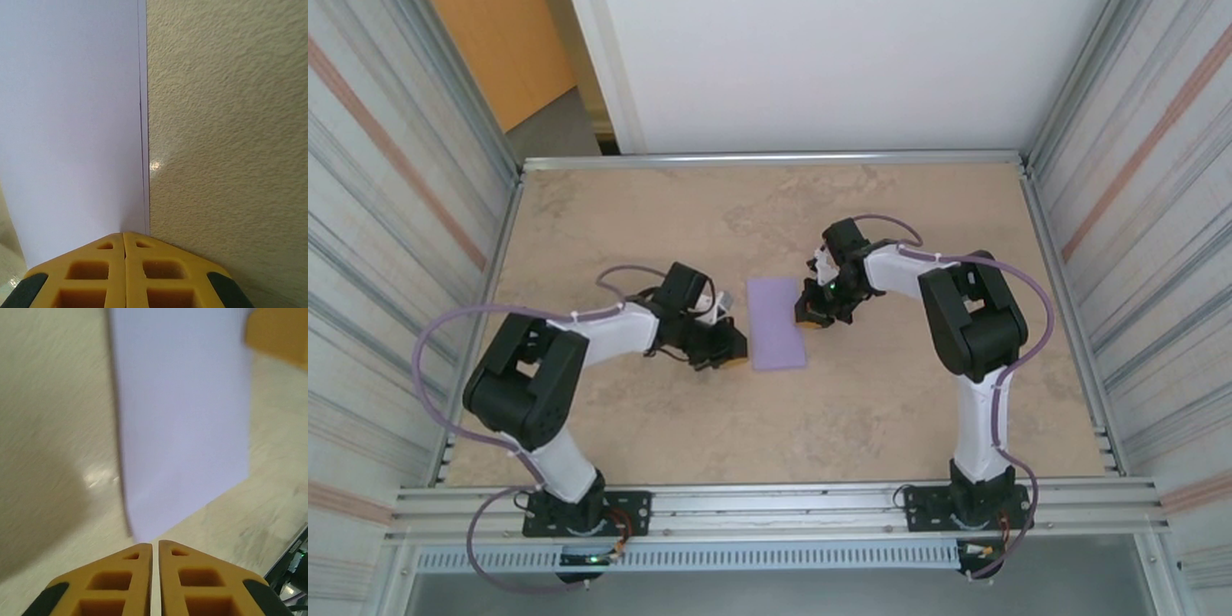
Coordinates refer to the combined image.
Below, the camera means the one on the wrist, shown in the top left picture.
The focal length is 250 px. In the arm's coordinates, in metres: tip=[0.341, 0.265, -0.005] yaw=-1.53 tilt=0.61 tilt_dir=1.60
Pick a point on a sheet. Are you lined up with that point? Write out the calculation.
Sheet: pixel (58, 116)
Where the gripper would land if lowered vertically: (129, 243)
Offset right in the picture ≈ -0.027 m
Offset up in the picture ≈ 0.046 m
Picture right, in the arm's axes = (cos(yaw), sin(yaw)) = (cos(-1.53), sin(-1.53)) = (0.041, -0.999)
Picture up, in the arm's axes = (-sin(yaw), cos(yaw)) = (0.999, 0.041)
Move = offset right × picture right + offset up × picture up = -0.027 × (0.041, -0.999) + 0.046 × (0.999, 0.041) = (0.045, 0.029) m
Target = tip + move = (0.341, 0.265) + (0.045, 0.029) = (0.386, 0.294) m
Length of the move = √(0.045² + 0.029²) = 0.054 m
Lined up (within 0.02 m)? 0.054 ≥ 0.02, so no
